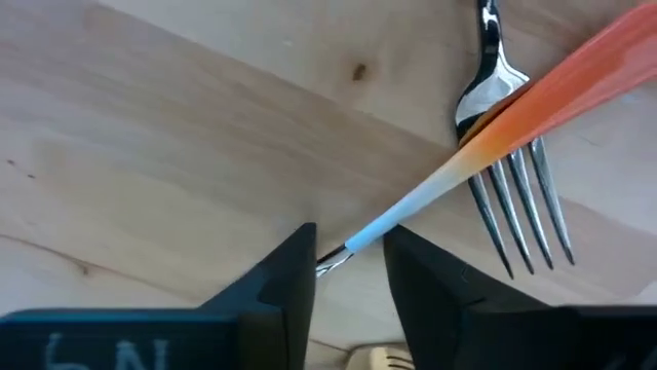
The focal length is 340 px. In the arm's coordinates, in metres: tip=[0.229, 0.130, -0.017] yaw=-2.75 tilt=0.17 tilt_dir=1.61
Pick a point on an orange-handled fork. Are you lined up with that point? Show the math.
Orange-handled fork: at (513, 123)
Where the gripper would land: (359, 238)
Gap right in the image ≈ 0.036 m
Gap up in the image ≈ 0.042 m
Image right, in the arm's axes = (cos(yaw), sin(yaw)) = (cos(-2.75), sin(-2.75)) = (-0.924, -0.382)
Image up, in the arm's axes = (-sin(yaw), cos(yaw)) = (0.382, -0.924)
Move = gap right × image right + gap up × image up = 0.036 × (-0.924, -0.382) + 0.042 × (0.382, -0.924) = (-0.017, -0.053) m
Goal = tip + move = (0.229, 0.130) + (-0.017, -0.053) = (0.212, 0.077) m
Distance to move = √((-0.017)² + (-0.053)²) = 0.056 m
Lined up (within 0.02 m)? 0.056 ≥ 0.02, so no
